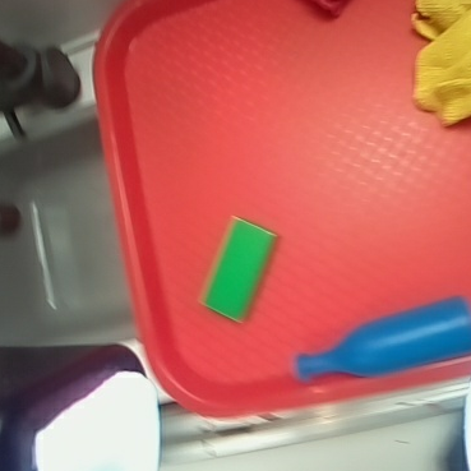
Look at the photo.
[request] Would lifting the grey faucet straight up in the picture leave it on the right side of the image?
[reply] no
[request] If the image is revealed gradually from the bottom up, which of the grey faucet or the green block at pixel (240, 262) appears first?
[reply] the green block
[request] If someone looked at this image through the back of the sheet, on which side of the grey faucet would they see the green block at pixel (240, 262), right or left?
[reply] left
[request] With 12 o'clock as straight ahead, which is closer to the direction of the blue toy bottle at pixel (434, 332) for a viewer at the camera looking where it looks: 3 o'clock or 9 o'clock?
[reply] 3 o'clock
